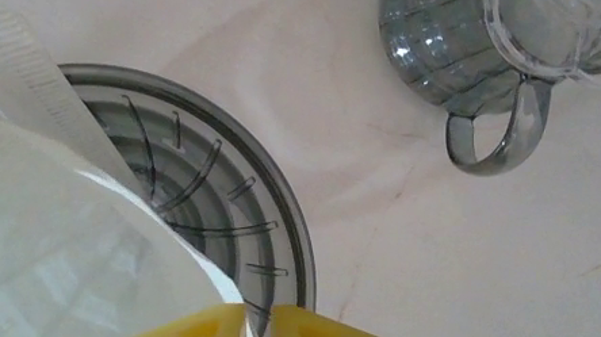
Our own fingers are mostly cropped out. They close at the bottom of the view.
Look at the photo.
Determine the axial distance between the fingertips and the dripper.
57 millimetres
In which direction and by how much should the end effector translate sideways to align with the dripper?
left 13 millimetres
